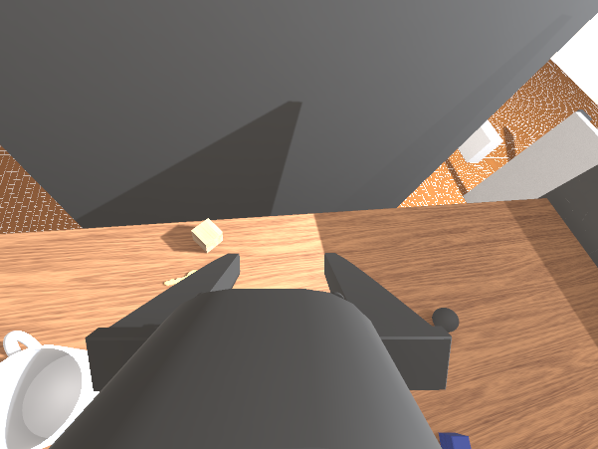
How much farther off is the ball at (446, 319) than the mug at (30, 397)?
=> 14.0 centimeters.
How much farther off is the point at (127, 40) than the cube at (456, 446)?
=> 11.3 centimeters.
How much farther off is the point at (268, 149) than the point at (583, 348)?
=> 26.7 centimeters.
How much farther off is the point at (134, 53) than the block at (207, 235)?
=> 7.9 centimeters.
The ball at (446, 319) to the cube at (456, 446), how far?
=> 16.6 centimeters.
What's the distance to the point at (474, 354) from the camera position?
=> 45.6 centimeters.
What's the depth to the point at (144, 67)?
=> 51.3 centimeters.
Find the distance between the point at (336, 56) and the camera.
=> 57.9 centimeters.
